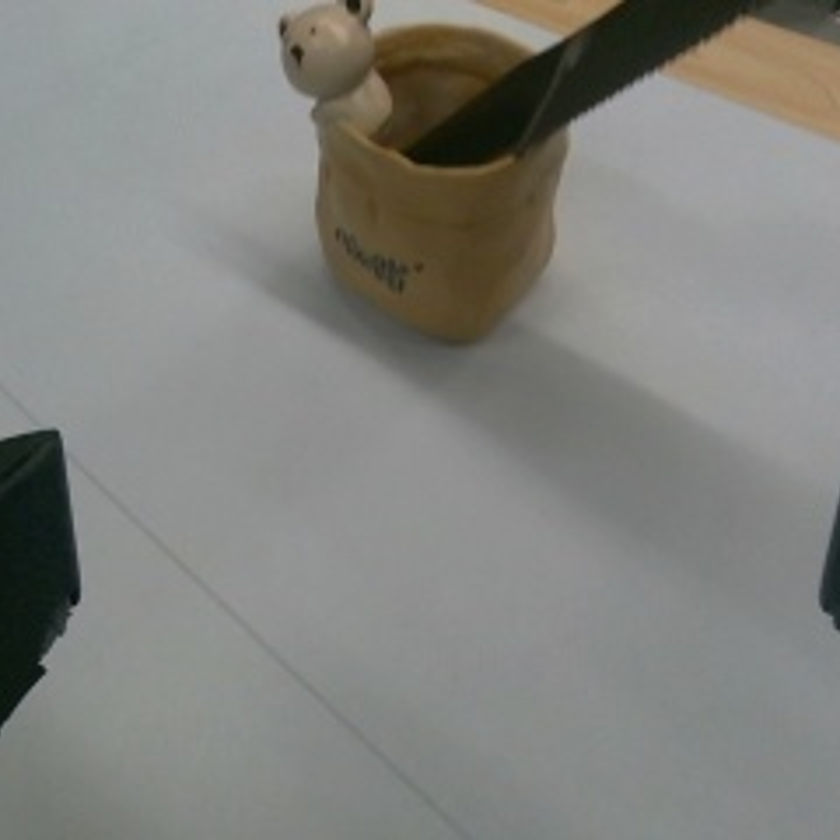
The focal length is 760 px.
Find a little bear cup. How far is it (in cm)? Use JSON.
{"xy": [435, 232], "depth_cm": 22.7}
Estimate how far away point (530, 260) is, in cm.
25.4
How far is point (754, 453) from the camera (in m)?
0.241
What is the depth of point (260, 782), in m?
0.200
